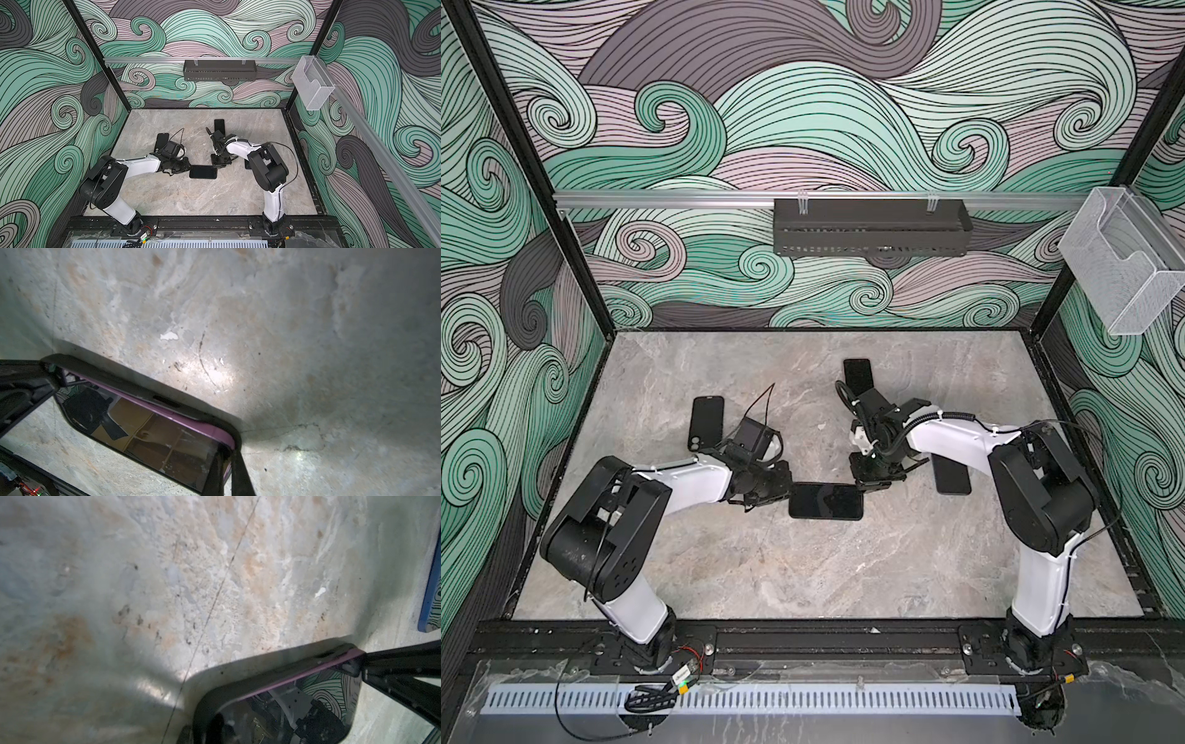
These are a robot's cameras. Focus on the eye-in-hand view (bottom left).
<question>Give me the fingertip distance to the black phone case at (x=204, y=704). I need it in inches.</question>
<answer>0.5 inches.</answer>
